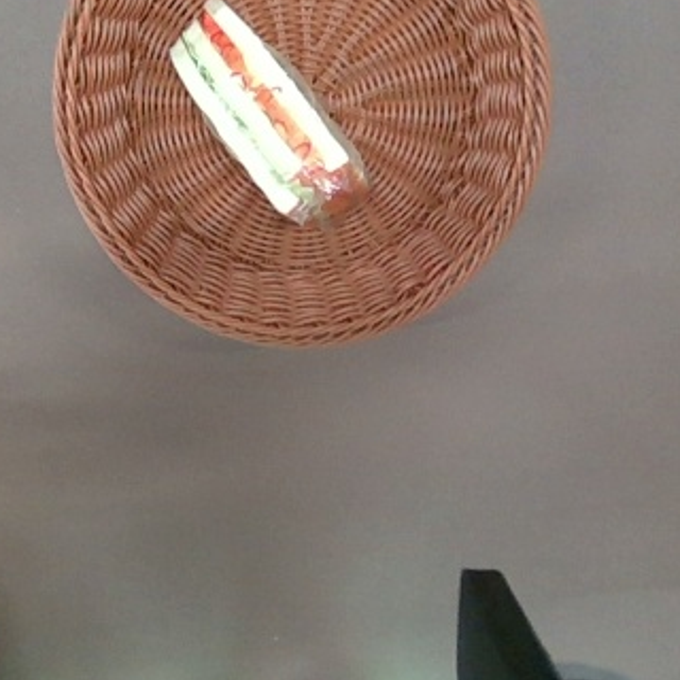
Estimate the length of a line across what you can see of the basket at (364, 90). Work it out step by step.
Physical span ~ 28.8 cm
Edges: (56, 90), (549, 90)
Span in pixels = 549 - 56 = 493 px
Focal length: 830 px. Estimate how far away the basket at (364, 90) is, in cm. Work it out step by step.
Depth = focal length * physical span / span in pixels = 830 * 28.8 / 493 = 48.5 cm
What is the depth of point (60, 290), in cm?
57.7
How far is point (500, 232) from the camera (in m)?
0.51
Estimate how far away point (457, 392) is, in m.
0.60
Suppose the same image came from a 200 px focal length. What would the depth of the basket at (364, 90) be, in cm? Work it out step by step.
Depth = focal length * physical span / span in pixels = 200 * 28.8 / 493 = 11.7 cm
